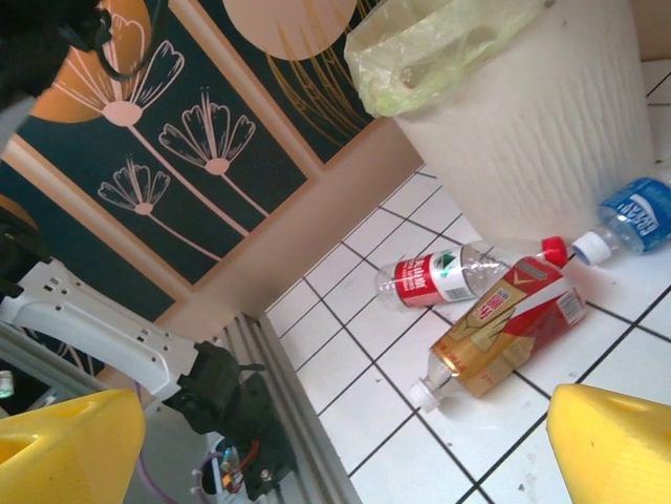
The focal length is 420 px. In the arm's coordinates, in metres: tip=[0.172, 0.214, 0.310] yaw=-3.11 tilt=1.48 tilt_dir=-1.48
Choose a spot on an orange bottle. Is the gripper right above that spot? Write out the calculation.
Orange bottle: pixel (503, 336)
Spot straight below the gripper: below the image
Error right in the image ≈ 0.022 m
Error up in the image ≈ 0.216 m
Image right, in the arm's axes = (cos(yaw), sin(yaw)) = (cos(-3.11), sin(-3.11)) = (-1.000, -0.032)
Image up, in the arm's axes = (-sin(yaw), cos(yaw)) = (0.032, -1.000)
Move = error right × image right + error up × image up = 0.022 × (-1.000, -0.032) + 0.216 × (0.032, -1.000) = (-0.015, -0.217) m
Goal = tip + move = (0.172, 0.214) + (-0.015, -0.217) = (0.157, -0.003) m
Distance to move = √((-0.015)² + (-0.217)²) = 0.218 m
Lined up (within 0.02 m)? 0.218 ≥ 0.02, so no
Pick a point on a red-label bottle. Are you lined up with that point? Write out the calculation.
Red-label bottle: pixel (435, 277)
Spot straight below the gripper: below the image
Error right in the image ≈ -0.018 m
Error up in the image ≈ 0.334 m
Image right, in the arm's axes = (cos(yaw), sin(yaw)) = (cos(-3.11), sin(-3.11)) = (-1.000, -0.032)
Image up, in the arm's axes = (-sin(yaw), cos(yaw)) = (0.032, -1.000)
Move = error right × image right + error up × image up = -0.018 × (-1.000, -0.032) + 0.334 × (0.032, -1.000) = (0.029, -0.333) m
Goal = tip + move = (0.172, 0.214) + (0.029, -0.333) = (0.201, -0.119) m
Distance to move = √(0.029² + (-0.333)²) = 0.334 m
Lined up (within 0.02 m)? 0.334 ≥ 0.02, so no
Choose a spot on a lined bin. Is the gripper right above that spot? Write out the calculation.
Lined bin: pixel (545, 126)
Spot straight below the gripper: below the image
Error right in the image ≈ 0.143 m
Error up in the image ≈ 0.317 m
Image right, in the arm's axes = (cos(yaw), sin(yaw)) = (cos(-3.11), sin(-3.11)) = (-1.000, -0.032)
Image up, in the arm's axes = (-sin(yaw), cos(yaw)) = (0.032, -1.000)
Move = error right × image right + error up × image up = 0.143 × (-1.000, -0.032) + 0.317 × (0.032, -1.000) = (-0.133, -0.322) m
Goal = tip + move = (0.172, 0.214) + (-0.133, -0.322) = (0.039, -0.108) m
Distance to move = √((-0.133)² + (-0.322)²) = 0.348 m
Lined up (within 0.02 m)? 0.348 ≥ 0.02, so no
